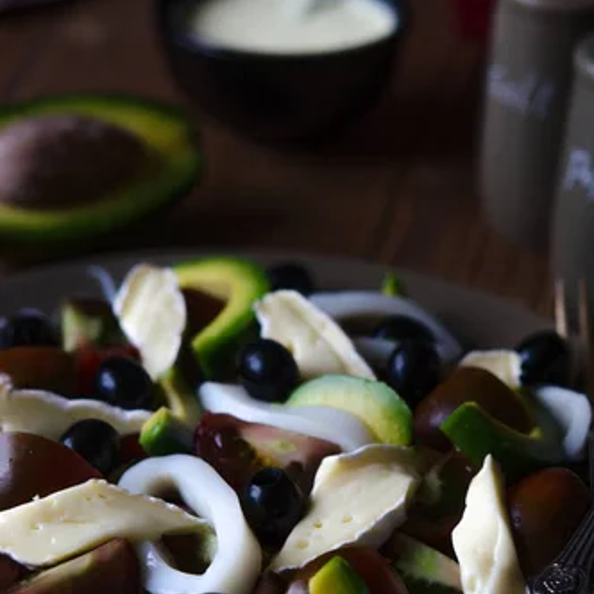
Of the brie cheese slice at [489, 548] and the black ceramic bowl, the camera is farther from the black ceramic bowl.
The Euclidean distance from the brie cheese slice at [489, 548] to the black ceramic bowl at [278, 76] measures 35.3 centimetres.
